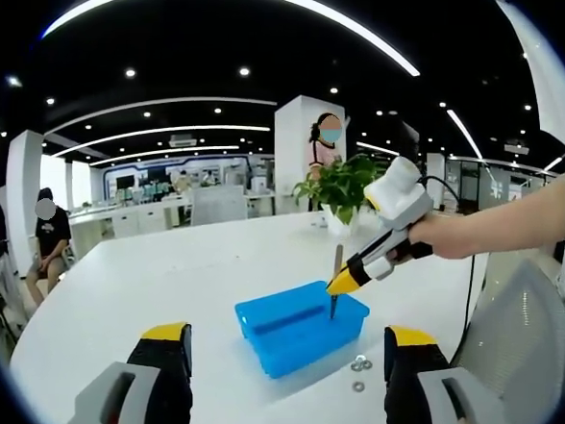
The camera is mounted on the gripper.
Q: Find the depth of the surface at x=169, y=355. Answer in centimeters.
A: 6.2 cm
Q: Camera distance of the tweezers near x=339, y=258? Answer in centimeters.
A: 26.9 cm
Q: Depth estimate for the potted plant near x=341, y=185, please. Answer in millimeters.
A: 712 mm
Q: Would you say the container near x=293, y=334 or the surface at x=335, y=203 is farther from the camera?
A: The surface at x=335, y=203
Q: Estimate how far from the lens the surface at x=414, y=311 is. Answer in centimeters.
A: 29.2 cm
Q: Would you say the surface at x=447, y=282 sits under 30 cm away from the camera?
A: No
